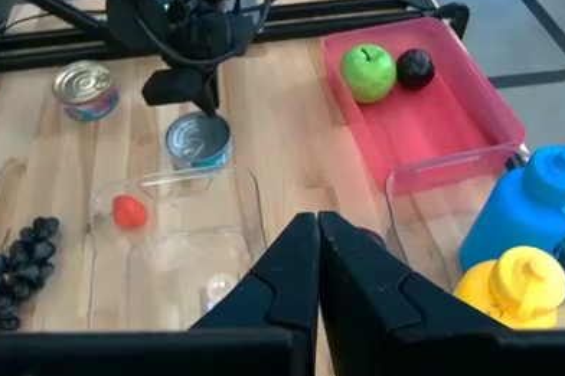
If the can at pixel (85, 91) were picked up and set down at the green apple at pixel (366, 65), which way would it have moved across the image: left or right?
right
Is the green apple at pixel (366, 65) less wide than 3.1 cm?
no
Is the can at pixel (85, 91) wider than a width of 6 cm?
yes
